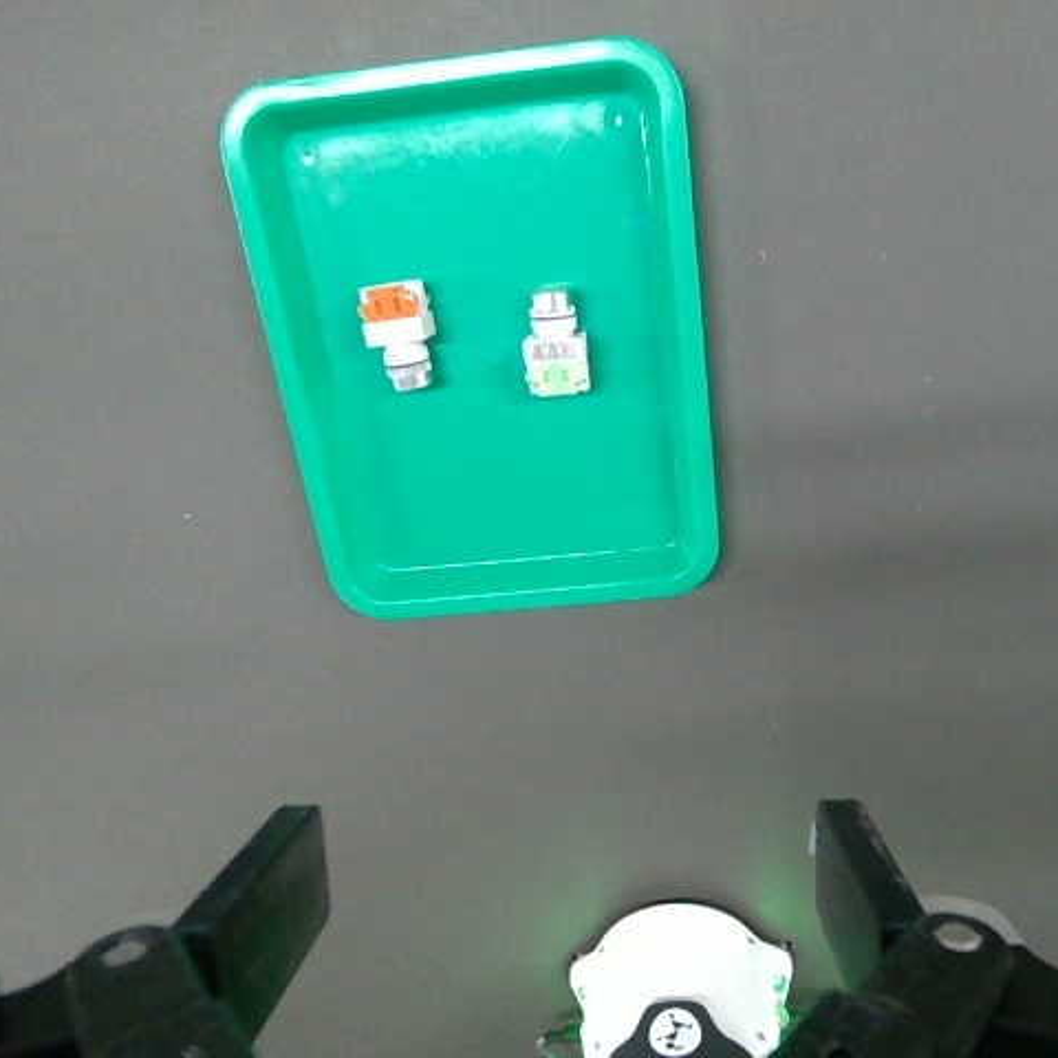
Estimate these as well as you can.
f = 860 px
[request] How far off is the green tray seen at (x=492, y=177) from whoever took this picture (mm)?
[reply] 509 mm
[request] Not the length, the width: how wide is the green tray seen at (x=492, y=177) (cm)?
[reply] 26.5 cm
